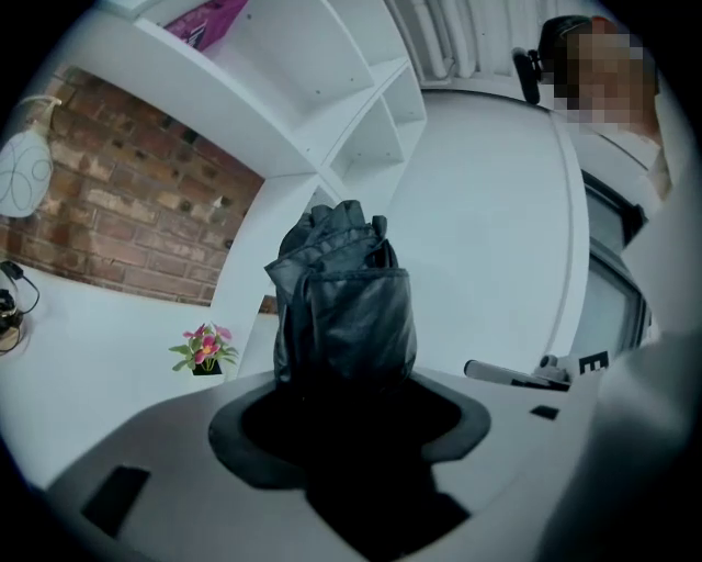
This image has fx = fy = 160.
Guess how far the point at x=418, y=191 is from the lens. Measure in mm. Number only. 707
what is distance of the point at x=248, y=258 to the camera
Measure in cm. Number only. 34.5
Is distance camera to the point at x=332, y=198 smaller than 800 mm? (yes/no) Yes.
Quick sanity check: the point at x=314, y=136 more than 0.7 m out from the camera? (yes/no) No.
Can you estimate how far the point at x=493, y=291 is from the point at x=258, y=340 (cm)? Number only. 86.2
